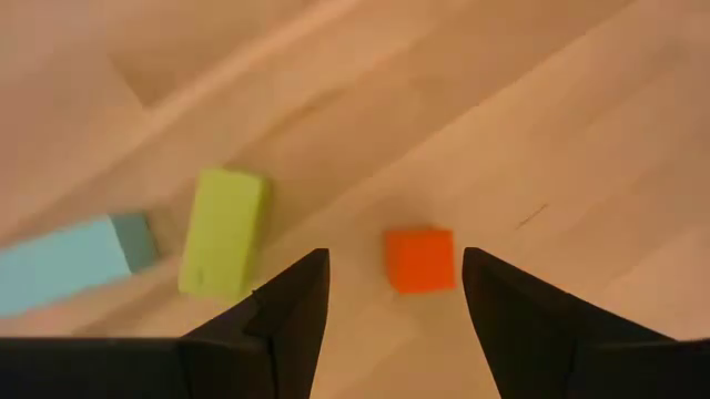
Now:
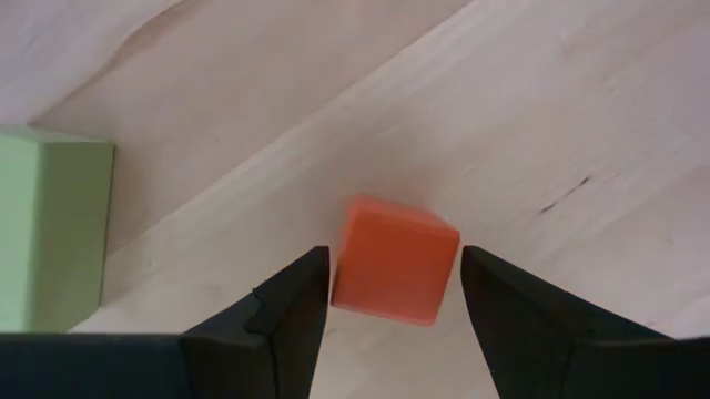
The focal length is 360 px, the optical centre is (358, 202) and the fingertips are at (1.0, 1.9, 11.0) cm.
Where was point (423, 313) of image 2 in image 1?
[443, 284]
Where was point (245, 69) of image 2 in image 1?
[352, 137]
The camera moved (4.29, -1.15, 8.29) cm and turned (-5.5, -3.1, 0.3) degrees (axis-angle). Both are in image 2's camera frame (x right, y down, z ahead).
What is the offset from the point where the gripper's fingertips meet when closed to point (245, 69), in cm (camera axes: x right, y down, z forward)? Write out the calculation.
Match in image 1: (352, 137)
Lens distortion: small
With the camera's turn undone = (352, 137) rotated by (5.5, 3.1, -0.3) degrees = (371, 101)
Parallax in x = 371 - 245 = 126 px
Pixels from centre = 371 - 358 = 13 px
Depth = (focal length × move right - pixels from centre × move ahead) / parallax = (360 × 4.29 - 13 × 8.29) / 126 = (1544.4 - 107.77) / 126 = 1436.63 / 126 = 11.4 cm
Right of the camera = (x - centre x) × depth / focal length = (245 - 358) × 11.4 / 360 = -3.6 cm
Down from the camera = (y - centre y) × depth / focal length = (69 - 202) × 11.4 / 360 = -4.2 cm
Offset = (right, down, depth) - fingertips = (-3.6, -4.2, 11.4) - (1.0, 1.9, 11.0) = (-4.6, -6.1, 0.4) cm
Between the fingers? no
